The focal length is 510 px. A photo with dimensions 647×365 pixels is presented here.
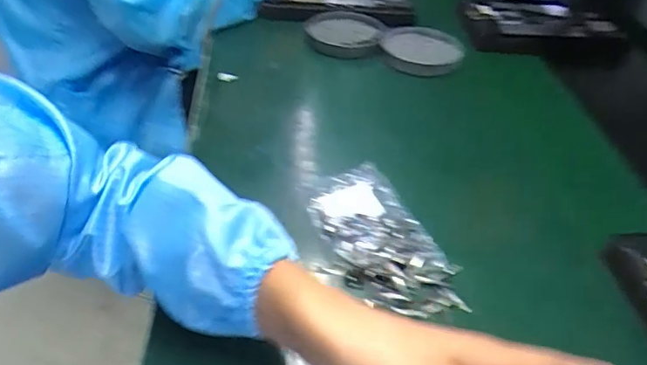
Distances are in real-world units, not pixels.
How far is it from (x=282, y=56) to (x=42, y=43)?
16.13 inches

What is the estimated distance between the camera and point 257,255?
30.3 cm

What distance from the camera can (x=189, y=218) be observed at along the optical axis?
1.021ft

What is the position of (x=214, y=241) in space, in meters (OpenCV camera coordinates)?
(-0.065, 0.035, 0.303)

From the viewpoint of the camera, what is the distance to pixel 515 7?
0.861 metres

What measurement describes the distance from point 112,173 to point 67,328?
98.8 cm

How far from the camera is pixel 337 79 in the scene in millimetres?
730

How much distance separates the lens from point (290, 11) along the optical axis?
796 mm

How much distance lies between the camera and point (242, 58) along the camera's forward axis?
77.0 centimetres

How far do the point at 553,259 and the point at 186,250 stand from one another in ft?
1.104

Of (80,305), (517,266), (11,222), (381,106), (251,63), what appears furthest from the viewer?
(80,305)

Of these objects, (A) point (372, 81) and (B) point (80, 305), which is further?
(B) point (80, 305)

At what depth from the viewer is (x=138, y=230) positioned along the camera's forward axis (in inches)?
12.95

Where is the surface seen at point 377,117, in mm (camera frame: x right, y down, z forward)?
(73, -88, 683)

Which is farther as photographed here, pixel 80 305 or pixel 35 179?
pixel 80 305

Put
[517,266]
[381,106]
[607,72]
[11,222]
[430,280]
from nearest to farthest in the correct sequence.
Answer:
[11,222] → [430,280] → [517,266] → [381,106] → [607,72]

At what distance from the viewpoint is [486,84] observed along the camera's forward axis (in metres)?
0.654

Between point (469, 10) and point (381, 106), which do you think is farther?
point (469, 10)

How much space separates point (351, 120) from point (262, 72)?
16.1 centimetres

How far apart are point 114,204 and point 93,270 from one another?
0.054 meters

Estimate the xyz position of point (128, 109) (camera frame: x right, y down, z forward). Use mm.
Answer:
(-326, -122, 853)

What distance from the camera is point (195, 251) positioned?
0.999 feet

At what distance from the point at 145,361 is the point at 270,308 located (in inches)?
4.97
